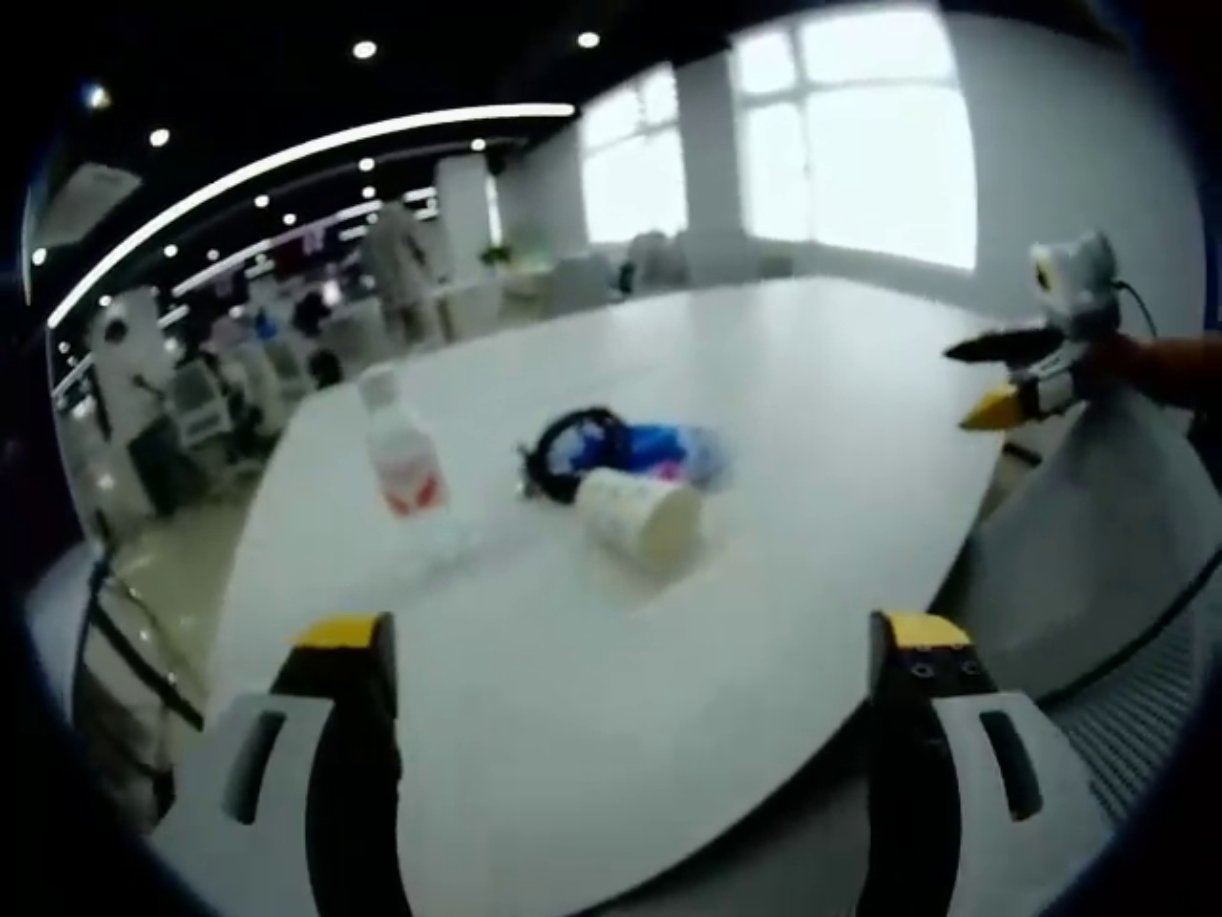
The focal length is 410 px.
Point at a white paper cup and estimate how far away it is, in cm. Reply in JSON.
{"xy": [646, 516], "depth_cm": 27.9}
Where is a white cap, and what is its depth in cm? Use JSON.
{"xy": [379, 383], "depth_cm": 25.3}
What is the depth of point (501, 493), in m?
0.417
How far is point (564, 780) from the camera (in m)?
0.167
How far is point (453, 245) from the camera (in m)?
4.756
